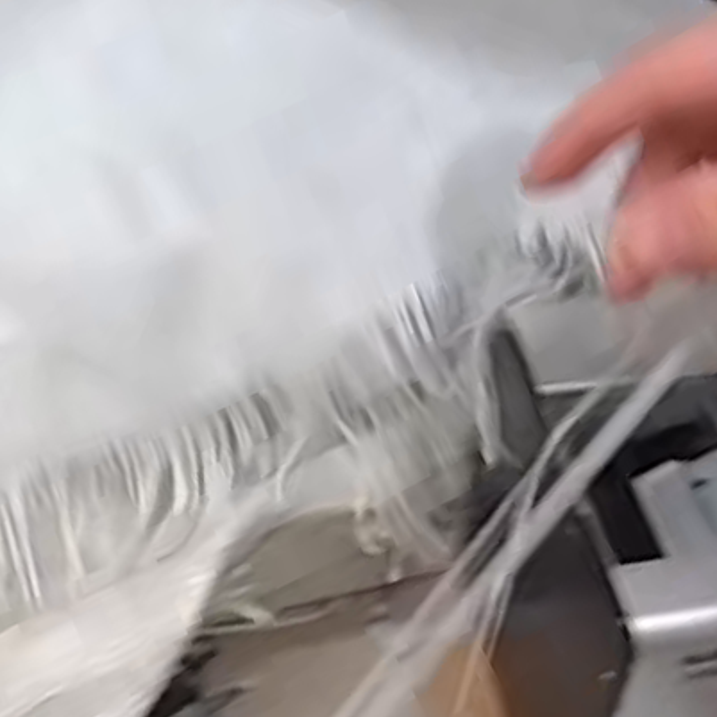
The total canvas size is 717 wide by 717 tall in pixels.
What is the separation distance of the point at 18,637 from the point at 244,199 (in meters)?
0.153

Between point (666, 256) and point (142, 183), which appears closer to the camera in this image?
point (666, 256)

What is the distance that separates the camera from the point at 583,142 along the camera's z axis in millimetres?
286

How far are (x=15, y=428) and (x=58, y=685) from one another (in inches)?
3.75

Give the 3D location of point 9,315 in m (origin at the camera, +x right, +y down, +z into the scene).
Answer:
(-0.117, -0.015, 0.403)

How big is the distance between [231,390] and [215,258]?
45mm

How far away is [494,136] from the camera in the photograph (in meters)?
0.367

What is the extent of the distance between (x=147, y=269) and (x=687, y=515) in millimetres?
193

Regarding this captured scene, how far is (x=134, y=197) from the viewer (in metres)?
0.400

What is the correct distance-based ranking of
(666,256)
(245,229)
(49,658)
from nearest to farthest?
(666,256)
(49,658)
(245,229)

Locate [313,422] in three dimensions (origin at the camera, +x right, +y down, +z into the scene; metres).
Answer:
(-0.015, 0.021, 0.397)

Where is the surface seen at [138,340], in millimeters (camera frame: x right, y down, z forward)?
(-74, -6, 404)

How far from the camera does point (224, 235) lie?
396 mm

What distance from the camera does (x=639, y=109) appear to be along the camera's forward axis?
0.274 m

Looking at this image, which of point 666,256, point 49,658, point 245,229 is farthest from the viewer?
point 245,229

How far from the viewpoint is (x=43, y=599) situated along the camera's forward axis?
0.395 meters

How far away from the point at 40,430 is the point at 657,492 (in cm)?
20.4

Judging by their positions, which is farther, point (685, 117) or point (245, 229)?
point (245, 229)

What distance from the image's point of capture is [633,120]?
0.276 metres

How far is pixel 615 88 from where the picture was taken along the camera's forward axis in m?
0.279

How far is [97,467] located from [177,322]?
0.192 feet

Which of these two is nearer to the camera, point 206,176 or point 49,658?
point 49,658

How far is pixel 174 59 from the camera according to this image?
39.3 cm
